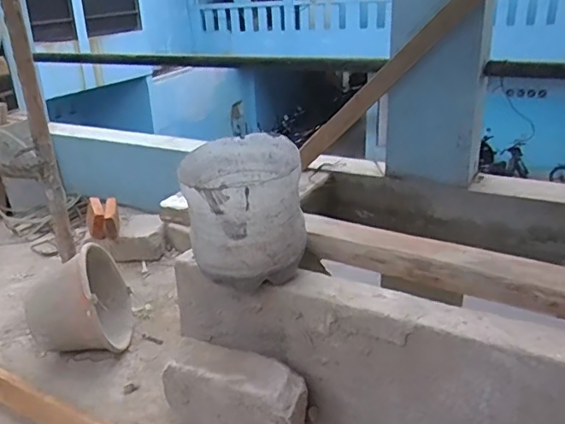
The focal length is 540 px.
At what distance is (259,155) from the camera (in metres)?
1.208

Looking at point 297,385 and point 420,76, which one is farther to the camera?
point 420,76

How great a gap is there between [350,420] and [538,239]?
772 millimetres

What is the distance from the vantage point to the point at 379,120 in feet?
5.575

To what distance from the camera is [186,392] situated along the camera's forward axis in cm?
111.2

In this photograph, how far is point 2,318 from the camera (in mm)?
1567

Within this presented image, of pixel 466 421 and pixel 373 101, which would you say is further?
pixel 373 101

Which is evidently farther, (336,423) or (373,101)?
(373,101)

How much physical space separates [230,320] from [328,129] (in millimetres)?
717

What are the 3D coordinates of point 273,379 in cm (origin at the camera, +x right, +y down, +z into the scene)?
(-1.9, 32.3, 104.8)

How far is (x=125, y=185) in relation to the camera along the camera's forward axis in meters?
2.268

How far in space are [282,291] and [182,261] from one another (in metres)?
0.269

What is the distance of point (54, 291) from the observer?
1.304 m

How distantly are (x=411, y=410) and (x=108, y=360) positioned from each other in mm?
779

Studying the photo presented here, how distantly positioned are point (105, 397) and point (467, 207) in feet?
3.631

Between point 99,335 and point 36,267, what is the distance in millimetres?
700

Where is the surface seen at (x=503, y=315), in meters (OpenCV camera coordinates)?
(0.416, 0.194, 1.051)

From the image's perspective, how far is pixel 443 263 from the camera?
1.089 meters

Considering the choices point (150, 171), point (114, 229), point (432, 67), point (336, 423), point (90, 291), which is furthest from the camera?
point (150, 171)

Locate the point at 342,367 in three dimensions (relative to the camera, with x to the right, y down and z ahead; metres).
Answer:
(0.121, 0.317, 1.118)

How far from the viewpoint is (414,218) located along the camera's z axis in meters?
1.718

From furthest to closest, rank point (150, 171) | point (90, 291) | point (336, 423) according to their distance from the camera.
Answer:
point (150, 171) > point (90, 291) > point (336, 423)

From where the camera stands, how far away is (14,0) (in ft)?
4.004
